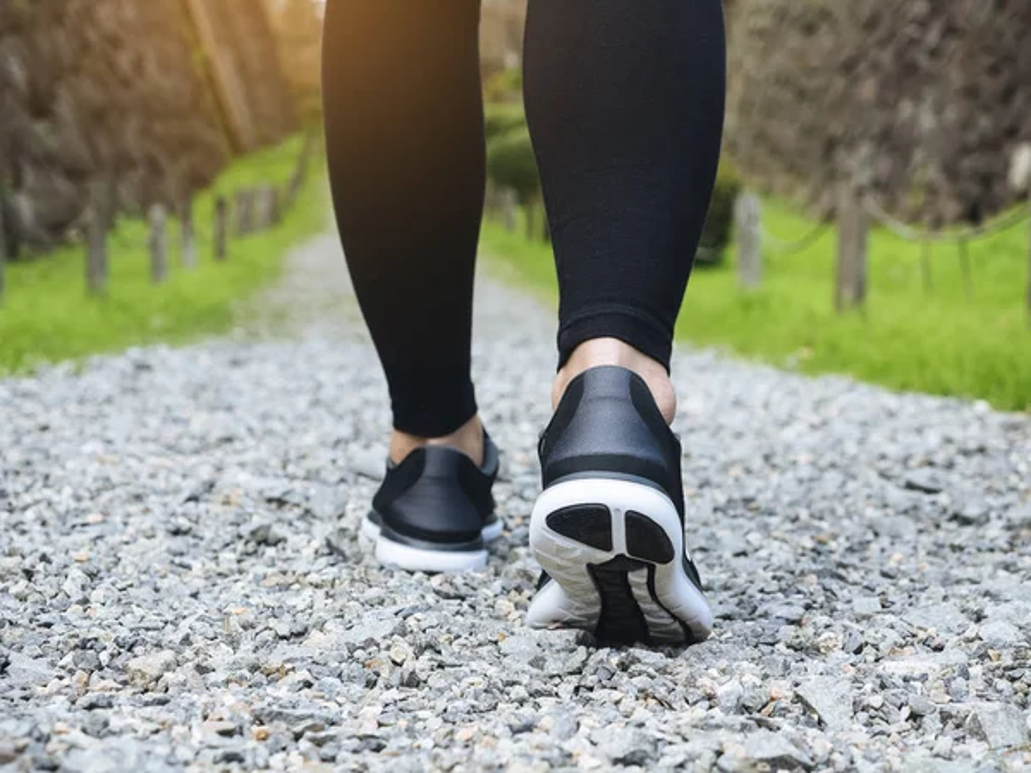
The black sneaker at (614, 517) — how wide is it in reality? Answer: 8.1 centimeters
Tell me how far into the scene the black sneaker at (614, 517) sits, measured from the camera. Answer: 89.9 centimeters
